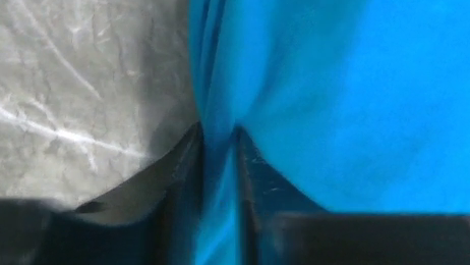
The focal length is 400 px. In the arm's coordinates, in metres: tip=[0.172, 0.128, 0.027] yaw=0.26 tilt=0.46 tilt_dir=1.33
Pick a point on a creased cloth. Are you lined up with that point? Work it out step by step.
Creased cloth: pixel (370, 35)
Spot straight below the gripper: (218, 135)
Error right in the image ≈ 0.058 m
Error up in the image ≈ 0.034 m
Image right, in the arm's axes = (cos(yaw), sin(yaw)) = (cos(0.26), sin(0.26)) = (0.966, 0.257)
Image up, in the arm's axes = (-sin(yaw), cos(yaw)) = (-0.257, 0.966)
Move = error right · image right + error up · image up = 0.058 · (0.966, 0.257) + 0.034 · (-0.257, 0.966) = (0.047, 0.048) m
Goal = tip + move = (0.172, 0.128) + (0.047, 0.048) = (0.219, 0.176) m
Length of the move = √(0.047² + 0.048²) = 0.067 m
Lined up (within 0.02 m)? 0.067 ≥ 0.02, so no
